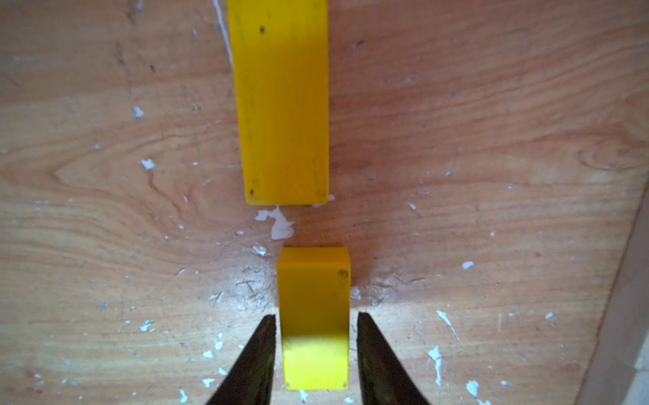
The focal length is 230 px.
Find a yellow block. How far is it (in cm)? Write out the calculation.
Location: (328, 357)
Opposite edges: (279, 319), (349, 318)
Apparent size = √((349 − 279)² + (319 − 318)²) = 70 px
Physical size ≈ 2.5 cm
Distance = focal length × physical size / apparent size = 230 × 2.5 / 70 = 8.2 cm
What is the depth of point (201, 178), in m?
0.093
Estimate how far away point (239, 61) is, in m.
0.069
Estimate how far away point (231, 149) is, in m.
0.090
